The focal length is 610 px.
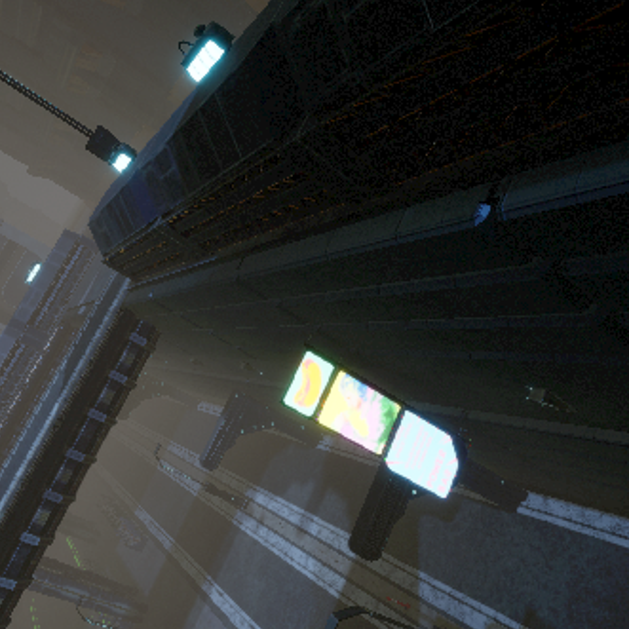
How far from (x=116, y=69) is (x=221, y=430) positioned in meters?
23.6

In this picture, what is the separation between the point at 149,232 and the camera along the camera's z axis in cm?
1238

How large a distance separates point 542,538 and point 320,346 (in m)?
9.44

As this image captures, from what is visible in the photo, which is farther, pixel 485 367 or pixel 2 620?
pixel 2 620

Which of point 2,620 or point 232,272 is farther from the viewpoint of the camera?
point 2,620

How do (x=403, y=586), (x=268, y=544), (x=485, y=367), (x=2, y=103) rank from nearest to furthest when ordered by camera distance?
(x=485, y=367) < (x=403, y=586) < (x=268, y=544) < (x=2, y=103)

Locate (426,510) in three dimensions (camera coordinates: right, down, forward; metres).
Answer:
(3.85, 6.81, 20.98)

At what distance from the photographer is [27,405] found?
31682 mm

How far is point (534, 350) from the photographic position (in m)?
7.80

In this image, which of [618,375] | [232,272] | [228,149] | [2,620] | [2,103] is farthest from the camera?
[2,103]

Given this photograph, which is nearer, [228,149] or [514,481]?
[228,149]

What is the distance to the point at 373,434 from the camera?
41.5ft

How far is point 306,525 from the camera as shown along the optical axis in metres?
26.0

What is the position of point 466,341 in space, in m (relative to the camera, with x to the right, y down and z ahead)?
(2.12, 0.39, 8.56)

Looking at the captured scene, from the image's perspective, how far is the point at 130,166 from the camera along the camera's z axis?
548 inches

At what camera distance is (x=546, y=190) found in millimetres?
4982

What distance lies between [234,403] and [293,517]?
5878 millimetres

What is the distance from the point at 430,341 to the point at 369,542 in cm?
812

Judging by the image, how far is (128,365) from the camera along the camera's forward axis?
19.2 metres

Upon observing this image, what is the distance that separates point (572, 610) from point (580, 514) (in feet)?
8.15

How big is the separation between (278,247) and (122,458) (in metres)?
48.1

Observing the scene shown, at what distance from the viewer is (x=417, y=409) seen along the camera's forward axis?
14.6 metres

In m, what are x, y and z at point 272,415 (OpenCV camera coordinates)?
(-1.92, 4.60, 27.34)
